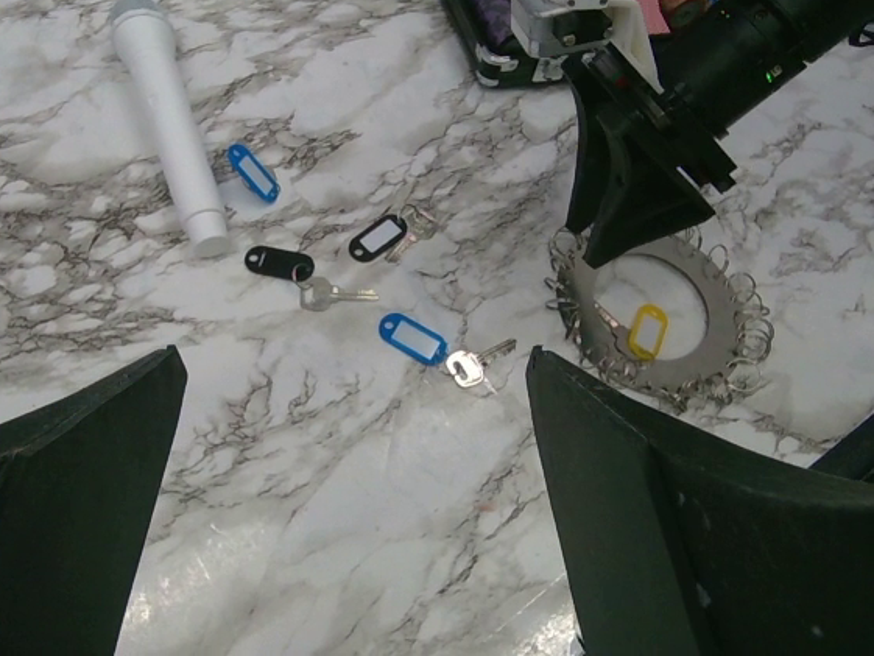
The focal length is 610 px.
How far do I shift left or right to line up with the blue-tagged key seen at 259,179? Roughly 8.0 centimetres left for the blue-tagged key seen at 259,179.
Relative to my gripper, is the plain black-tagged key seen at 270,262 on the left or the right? Pretty sure it's left.
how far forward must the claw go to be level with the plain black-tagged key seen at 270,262 About 20.3 centimetres along the axis.
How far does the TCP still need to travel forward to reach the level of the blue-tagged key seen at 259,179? Estimated 26.1 centimetres.
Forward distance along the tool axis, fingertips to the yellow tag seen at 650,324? 17.7 centimetres.
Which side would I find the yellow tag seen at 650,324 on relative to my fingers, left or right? The answer is right.
